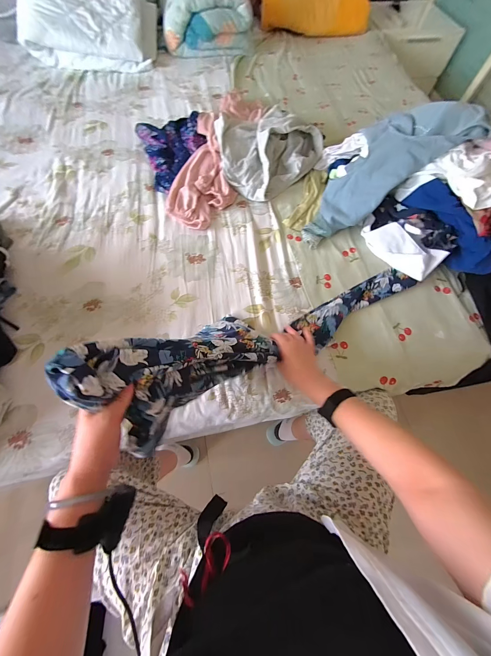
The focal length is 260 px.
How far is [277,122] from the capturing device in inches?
30.49

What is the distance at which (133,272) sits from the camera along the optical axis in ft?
2.209

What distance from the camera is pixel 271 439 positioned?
956 millimetres

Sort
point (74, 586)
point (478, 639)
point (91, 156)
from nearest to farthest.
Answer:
point (478, 639)
point (74, 586)
point (91, 156)

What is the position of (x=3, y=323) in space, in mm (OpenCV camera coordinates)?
(-542, -9, 573)

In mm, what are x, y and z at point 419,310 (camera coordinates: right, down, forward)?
(456, -47, 669)

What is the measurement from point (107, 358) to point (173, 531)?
35.3 centimetres

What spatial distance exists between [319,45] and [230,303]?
1518 millimetres

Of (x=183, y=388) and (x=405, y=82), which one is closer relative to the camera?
(x=183, y=388)

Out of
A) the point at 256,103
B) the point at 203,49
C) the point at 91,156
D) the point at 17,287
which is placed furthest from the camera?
the point at 203,49

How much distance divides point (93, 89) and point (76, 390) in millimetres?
1312

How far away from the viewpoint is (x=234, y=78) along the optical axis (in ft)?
3.502

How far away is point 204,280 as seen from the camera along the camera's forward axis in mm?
666

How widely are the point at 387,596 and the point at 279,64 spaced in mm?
1688

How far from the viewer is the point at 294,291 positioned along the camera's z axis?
0.667 m

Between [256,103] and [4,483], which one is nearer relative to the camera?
[4,483]

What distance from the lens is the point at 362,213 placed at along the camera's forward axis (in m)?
0.697

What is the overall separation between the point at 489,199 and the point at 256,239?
0.561 meters

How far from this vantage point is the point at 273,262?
700 mm

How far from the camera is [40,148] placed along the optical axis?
851 millimetres

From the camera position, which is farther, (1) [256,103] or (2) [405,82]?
(2) [405,82]

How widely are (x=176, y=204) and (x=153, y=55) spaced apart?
0.922 metres

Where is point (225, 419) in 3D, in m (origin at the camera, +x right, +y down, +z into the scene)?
(-0.045, 0.205, 0.573)
